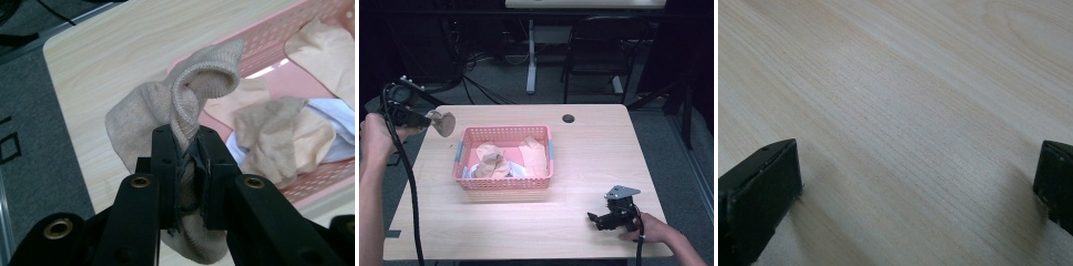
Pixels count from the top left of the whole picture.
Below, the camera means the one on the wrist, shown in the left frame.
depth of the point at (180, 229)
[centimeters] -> Approx. 9.3 cm
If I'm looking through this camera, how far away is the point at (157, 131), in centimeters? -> Approx. 11.4 cm
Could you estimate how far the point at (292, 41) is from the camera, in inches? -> Approx. 14.8 in
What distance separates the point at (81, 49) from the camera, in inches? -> Approx. 16.3 in
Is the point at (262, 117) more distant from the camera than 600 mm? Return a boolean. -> False
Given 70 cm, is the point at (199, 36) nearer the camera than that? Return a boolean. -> True
